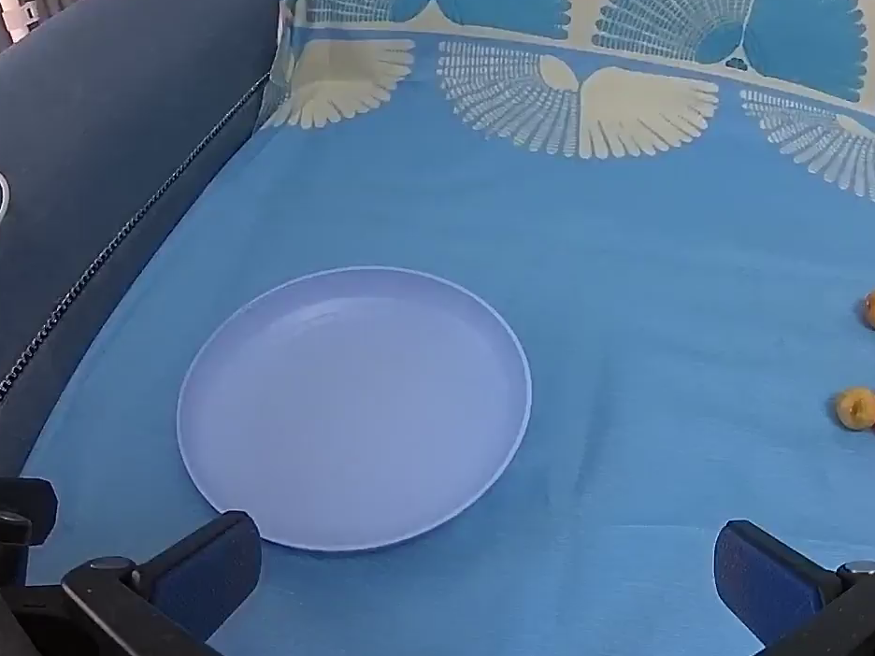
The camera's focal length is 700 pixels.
Which is the far one, the plate or the blue cloth?
blue cloth
width of the plate in meters? Just the number.
0.201
